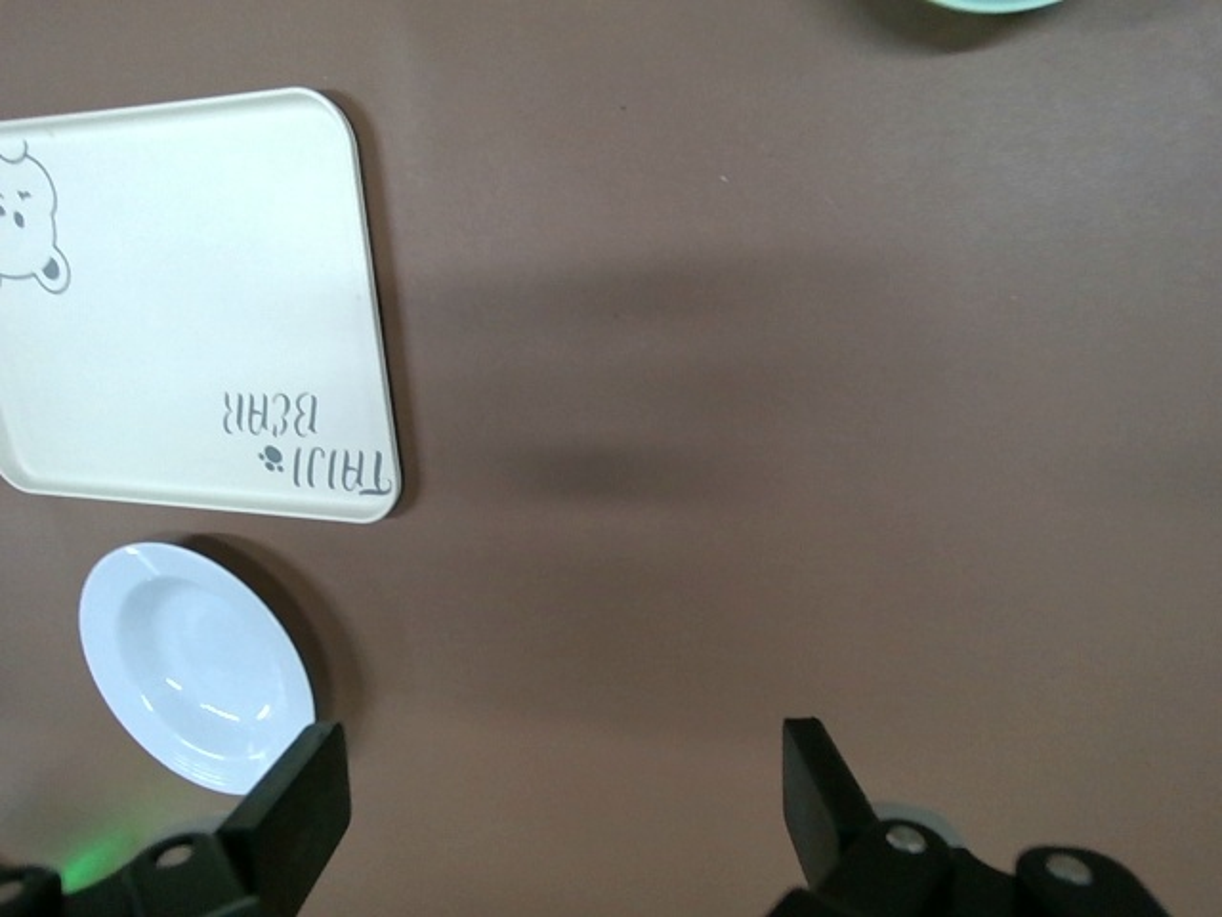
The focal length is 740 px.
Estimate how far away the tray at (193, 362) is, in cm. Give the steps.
Actual size ≈ 27.6 cm
Opposite edges: (199, 100), (199, 507)
Size in the image = 507 - 100 = 407 px
Distance = focal length × actual size / size in the image = 740 × 27.6 / 407 = 50.2 cm
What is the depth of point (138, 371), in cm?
52.4
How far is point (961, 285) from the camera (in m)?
0.35
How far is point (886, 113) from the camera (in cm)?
33.9
